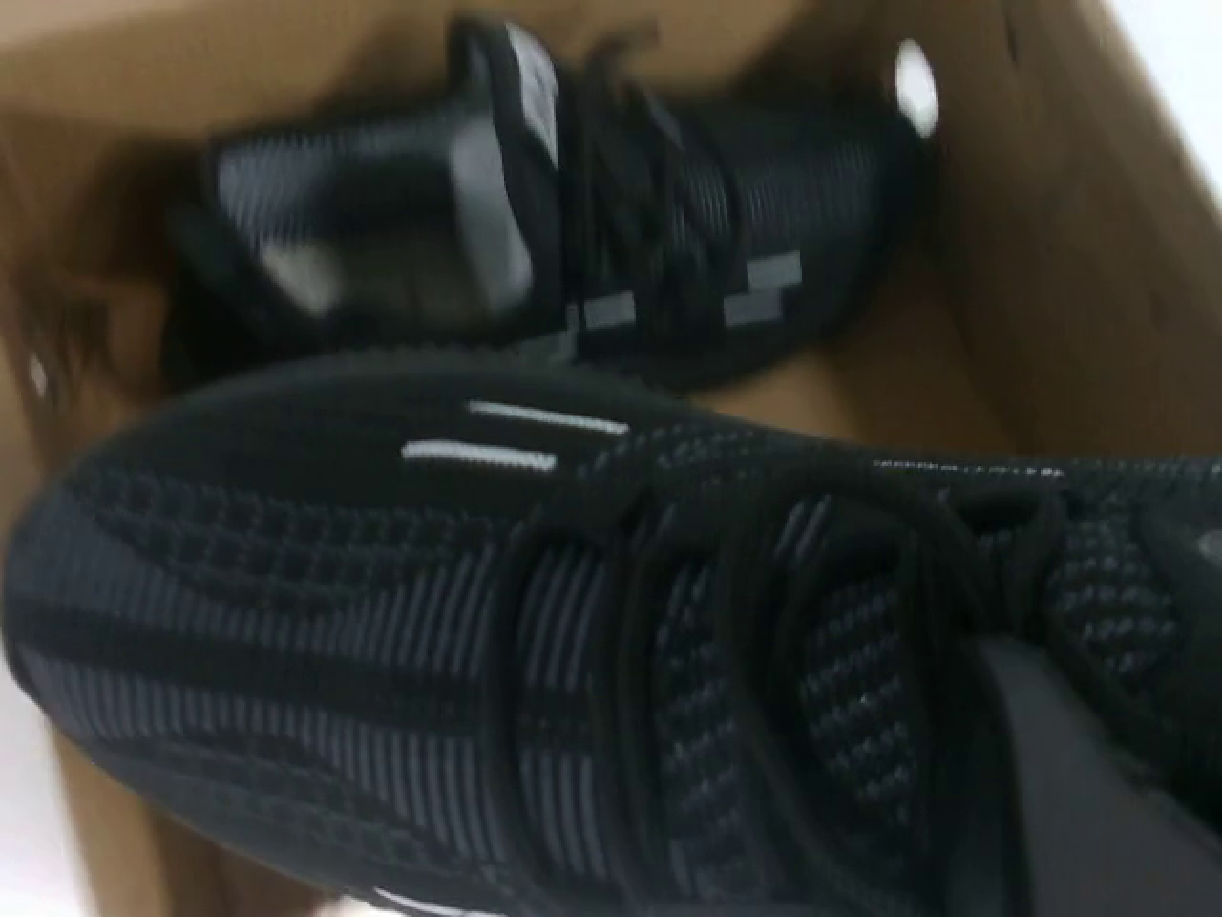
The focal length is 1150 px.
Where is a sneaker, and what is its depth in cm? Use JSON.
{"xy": [554, 214], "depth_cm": 32.8}
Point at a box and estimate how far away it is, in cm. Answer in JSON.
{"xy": [1045, 319], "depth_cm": 39.1}
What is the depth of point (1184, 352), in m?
0.339
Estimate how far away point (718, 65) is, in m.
0.402
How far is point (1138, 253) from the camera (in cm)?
34.4
